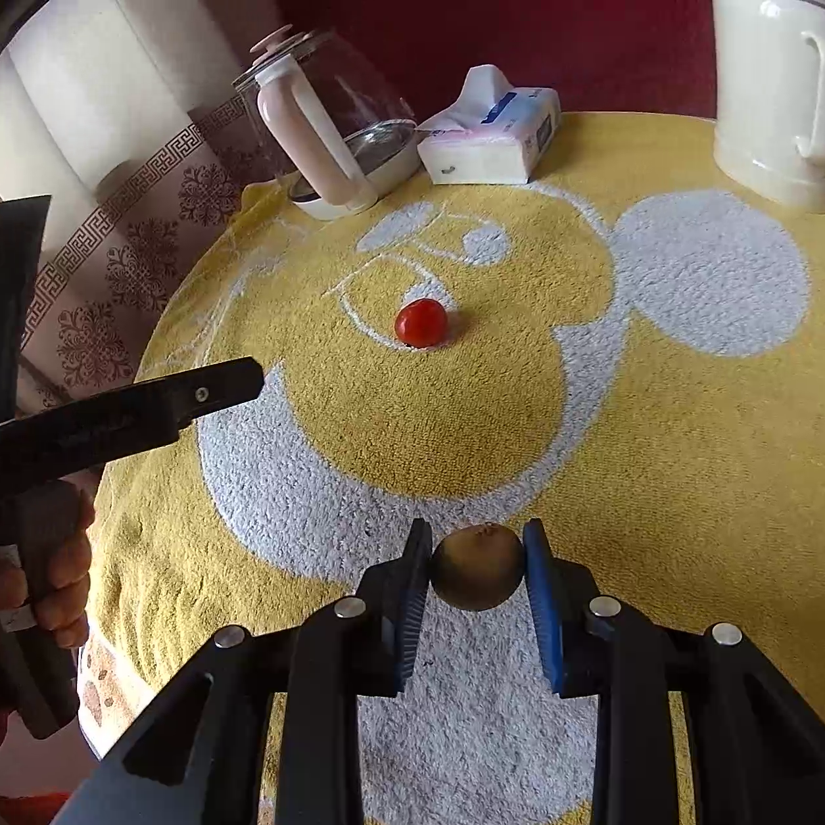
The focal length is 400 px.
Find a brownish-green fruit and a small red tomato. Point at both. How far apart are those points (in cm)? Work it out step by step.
Brownish-green fruit: at (479, 565), depth: about 10.9 cm
Small red tomato: at (421, 325), depth: about 21.2 cm
Gap across the image: about 9.9 cm
Depth gap = 21.2 - 10.9 = 10.3 cm
Straight-line distance = sqrt(gap across the image^2 + depth gap^2) = sqrt(9.9^2 + 10.3^2) = 14.3 cm
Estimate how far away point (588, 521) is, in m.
0.160
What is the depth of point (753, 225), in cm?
20.1
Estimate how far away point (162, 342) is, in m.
0.329
